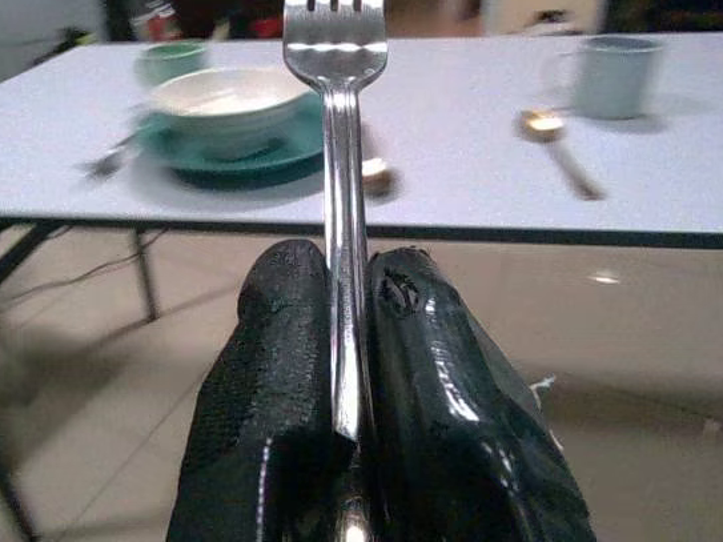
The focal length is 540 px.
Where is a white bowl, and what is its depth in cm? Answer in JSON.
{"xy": [220, 96], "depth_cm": 55.6}
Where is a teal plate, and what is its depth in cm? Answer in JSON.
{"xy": [300, 143], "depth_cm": 52.6}
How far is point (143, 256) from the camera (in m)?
1.215
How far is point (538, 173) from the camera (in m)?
0.485
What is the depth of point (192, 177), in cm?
51.3
